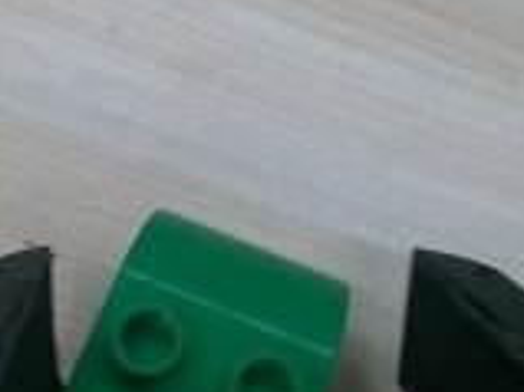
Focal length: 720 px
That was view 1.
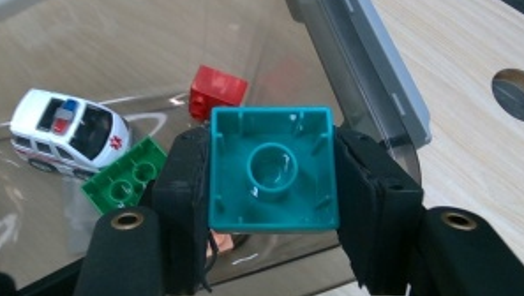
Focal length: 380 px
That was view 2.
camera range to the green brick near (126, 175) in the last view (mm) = 214
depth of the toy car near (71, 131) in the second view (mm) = 201
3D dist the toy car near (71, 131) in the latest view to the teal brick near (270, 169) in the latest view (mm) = 148
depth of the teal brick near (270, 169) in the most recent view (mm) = 98
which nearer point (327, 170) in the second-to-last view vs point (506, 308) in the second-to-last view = point (506, 308) in the second-to-last view
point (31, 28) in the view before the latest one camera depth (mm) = 130
